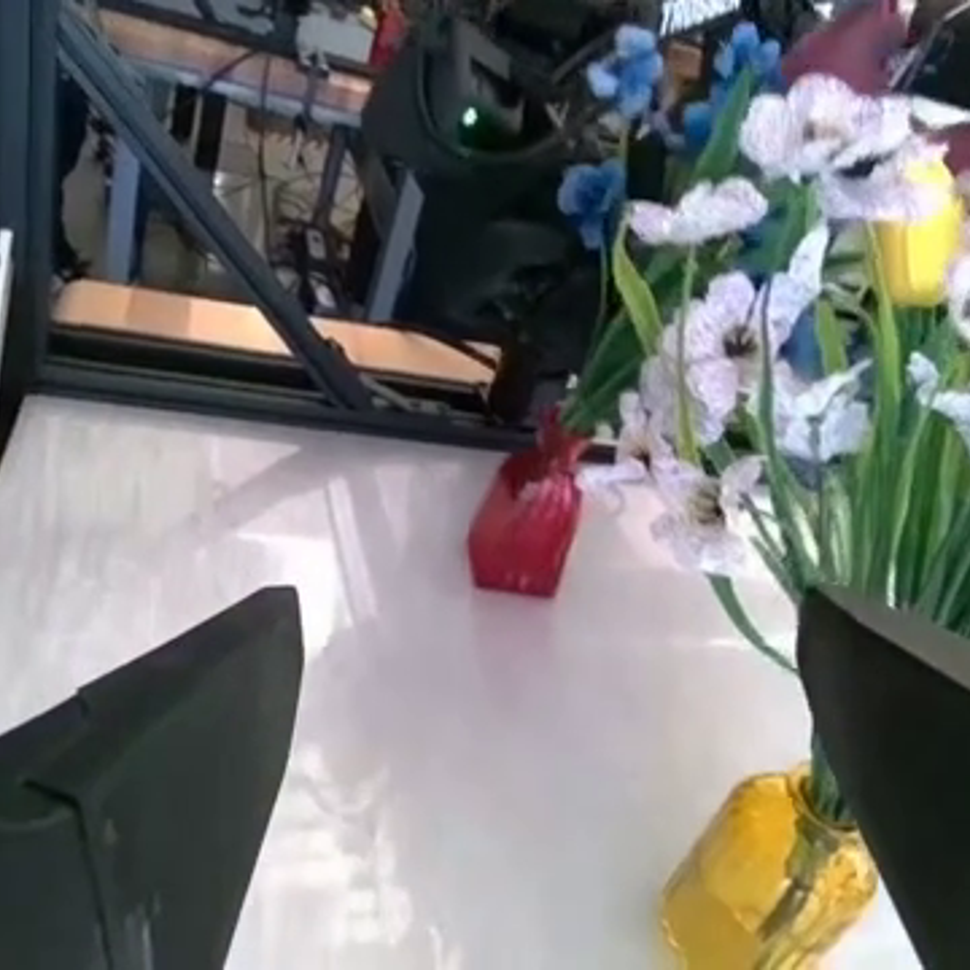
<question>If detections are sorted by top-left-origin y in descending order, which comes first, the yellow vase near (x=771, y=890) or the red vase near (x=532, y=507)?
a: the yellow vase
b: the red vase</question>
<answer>a</answer>
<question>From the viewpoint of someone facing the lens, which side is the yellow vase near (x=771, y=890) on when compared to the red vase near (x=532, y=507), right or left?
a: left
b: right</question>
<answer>a</answer>
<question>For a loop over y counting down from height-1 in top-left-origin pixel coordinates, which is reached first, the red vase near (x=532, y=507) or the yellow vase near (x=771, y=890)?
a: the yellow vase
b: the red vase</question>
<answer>a</answer>
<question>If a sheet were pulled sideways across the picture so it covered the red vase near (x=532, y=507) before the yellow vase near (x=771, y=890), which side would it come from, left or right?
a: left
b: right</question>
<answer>a</answer>
